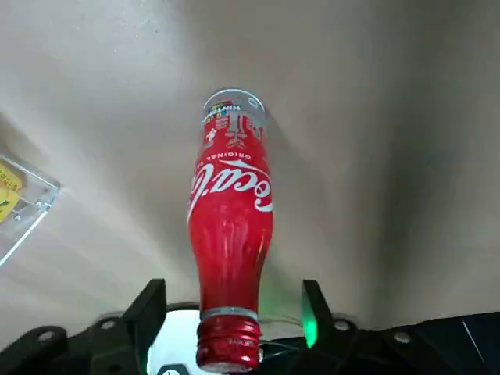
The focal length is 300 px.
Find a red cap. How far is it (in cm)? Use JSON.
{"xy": [228, 344], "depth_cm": 12.5}
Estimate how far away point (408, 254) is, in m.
0.420
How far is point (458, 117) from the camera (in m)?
0.255
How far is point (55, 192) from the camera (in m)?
0.318
